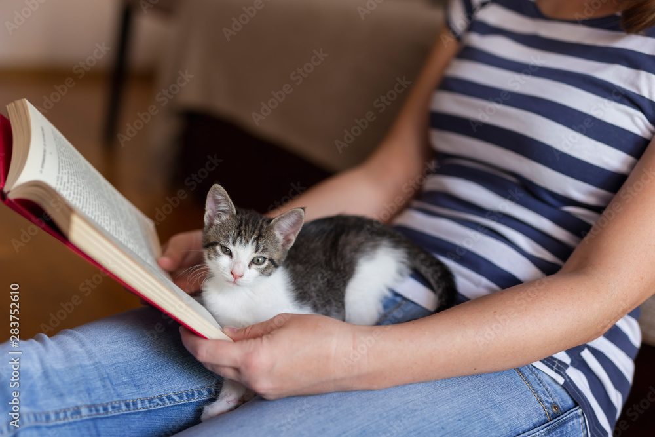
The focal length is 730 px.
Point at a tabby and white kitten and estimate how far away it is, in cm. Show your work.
Pixel: (303, 269)
Edges: (205, 281), (445, 265)
Apparent size = sqrt((445 - 205)^2 + (281 - 265)^2) = 241 px
Actual size ≈ 20.0 cm
Depth = focal length * actual size / apparent size = 730 * 20.0 / 241 = 60.6 cm
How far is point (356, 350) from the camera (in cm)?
48.4
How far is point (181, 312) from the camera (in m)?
0.46
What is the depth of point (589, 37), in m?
0.61
